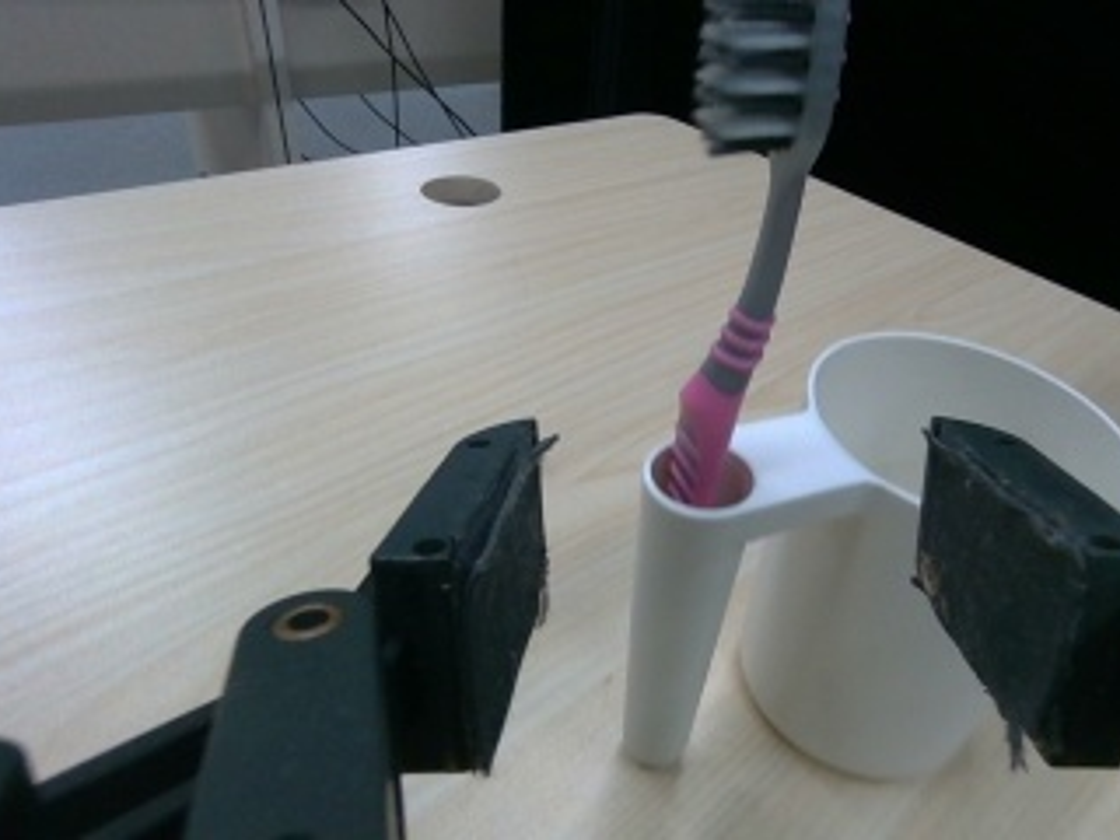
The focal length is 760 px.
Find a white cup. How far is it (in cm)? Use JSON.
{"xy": [862, 687], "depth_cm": 18.0}
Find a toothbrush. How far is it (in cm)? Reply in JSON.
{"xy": [771, 40], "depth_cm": 9.7}
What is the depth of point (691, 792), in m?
0.19
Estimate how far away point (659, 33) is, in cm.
117.9
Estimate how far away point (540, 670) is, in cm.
21.5
